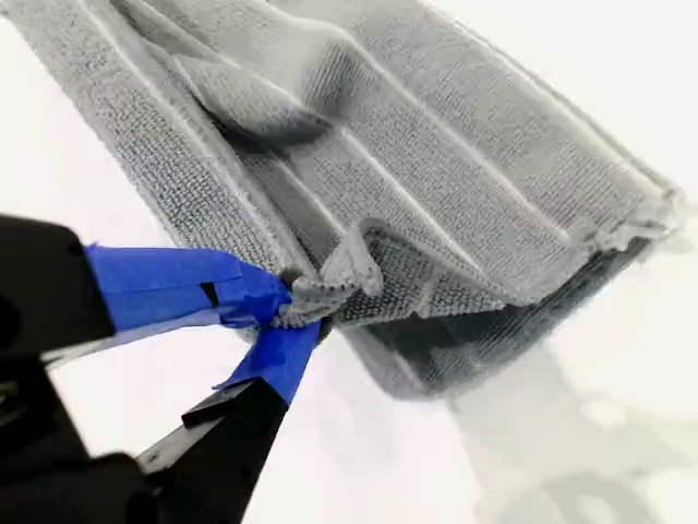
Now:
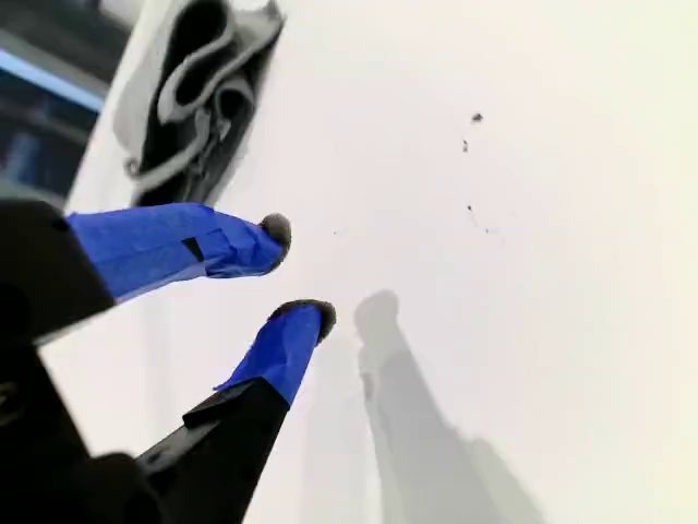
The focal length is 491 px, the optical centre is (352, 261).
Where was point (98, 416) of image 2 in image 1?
[282, 488]
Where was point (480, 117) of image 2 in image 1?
out of view
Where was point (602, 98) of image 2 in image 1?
out of view
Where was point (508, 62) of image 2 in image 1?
out of view
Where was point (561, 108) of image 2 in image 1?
out of view
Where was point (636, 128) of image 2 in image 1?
out of view
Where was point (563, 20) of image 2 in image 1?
out of view
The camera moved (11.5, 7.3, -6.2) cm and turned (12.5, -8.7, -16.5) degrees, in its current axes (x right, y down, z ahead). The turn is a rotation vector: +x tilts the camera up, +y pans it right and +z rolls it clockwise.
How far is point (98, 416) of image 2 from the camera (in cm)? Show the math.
Same point in image 1: (282, 488)
Lens distortion: small
Without the rotation = (282, 488) rotated by (-12.5, 8.7, 16.5) degrees = (267, 603)
Parallax in y = 603 - 416 = 187 px
Pixels from centre = 603 - 261 = 342 px
Depth = (focal length · move down - pixels from centre · move ahead) / parallax = (491 · 7.3 - 342 · (-6.2)) / 187 = (3584.3 - (-2120.4)) / 187 = 5704.7 / 187 = 30.5 cm
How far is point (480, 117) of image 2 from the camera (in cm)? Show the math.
Same point in image 1: out of view, so can't triangulate
Depth ≈ 14.2 cm
